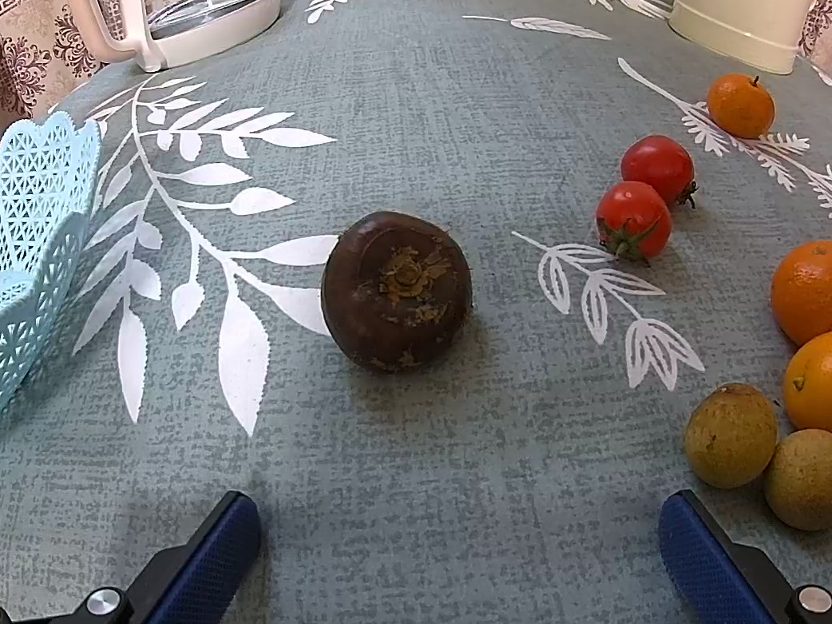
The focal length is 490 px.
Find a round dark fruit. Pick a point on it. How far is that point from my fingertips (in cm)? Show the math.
Where the fingertips would meet: at (455, 487), depth ≈ 13.1 cm
Round dark fruit: at (396, 292), depth ≈ 12.4 cm
Ahead = object depth − fingertip depth = 12.4 − 13.1 = -0.7 cm
Right of the fingertips ≈ -1.5 cm
Down from the fingertips ≈ -5.2 cm
Straight-line distance = √(ahead² + right² + down²) = √((-0.7)² + (-1.5)² + (-5.2)²) = 5.5 cm
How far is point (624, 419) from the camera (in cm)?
12.5
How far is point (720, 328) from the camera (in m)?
0.143
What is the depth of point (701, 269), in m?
0.158
